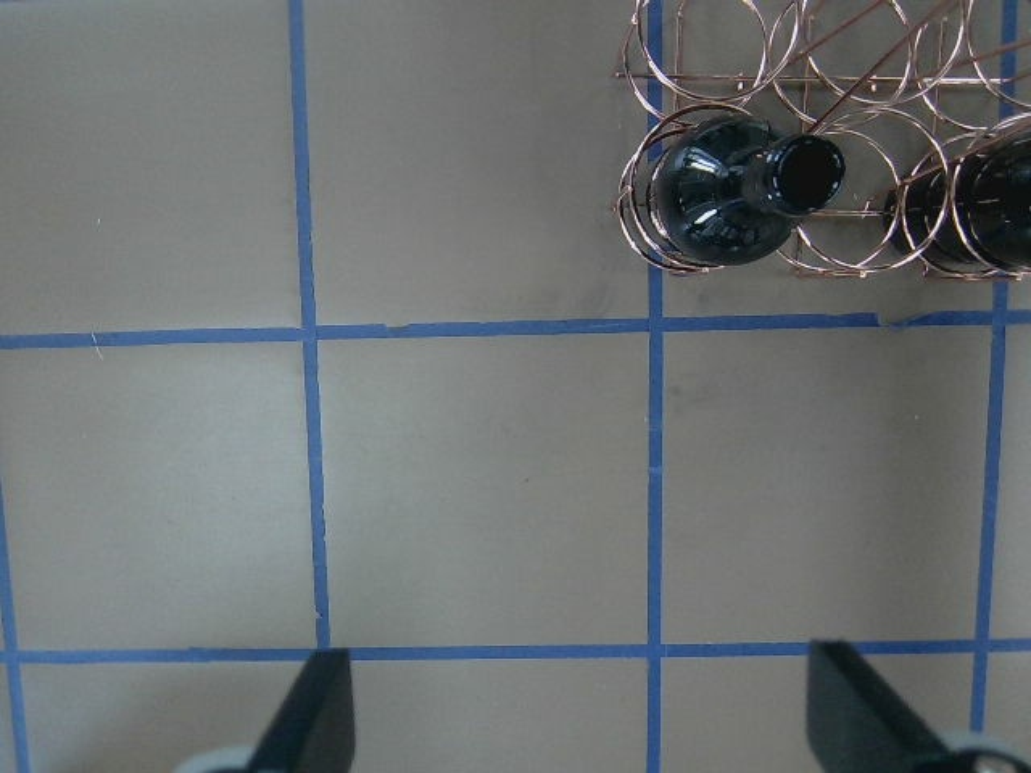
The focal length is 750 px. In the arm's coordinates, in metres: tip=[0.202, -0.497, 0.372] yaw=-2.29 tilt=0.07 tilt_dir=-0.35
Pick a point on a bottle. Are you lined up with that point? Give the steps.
Bottle: pixel (735, 184)
Going straight down, the gripper lands at: (550, 440)
Gap right in the picture ≈ 0.080 m
Gap up in the picture ≈ 0.136 m
Picture right, in the arm's axes = (cos(yaw), sin(yaw)) = (cos(-2.29), sin(-2.29)) = (-0.659, -0.752)
Picture up, in the arm's axes = (-sin(yaw), cos(yaw)) = (0.752, -0.659)
Move = gap right × picture right + gap up × picture up = 0.080 × (-0.659, -0.752) + 0.136 × (0.752, -0.659) = (0.050, -0.150) m
Goal = tip + move = (0.202, -0.497) + (0.050, -0.150) = (0.252, -0.647) m
Length of the move = √(0.050² + (-0.150)²) = 0.158 m
Lined up (within 0.02 m)? 0.158 ≥ 0.02, so no
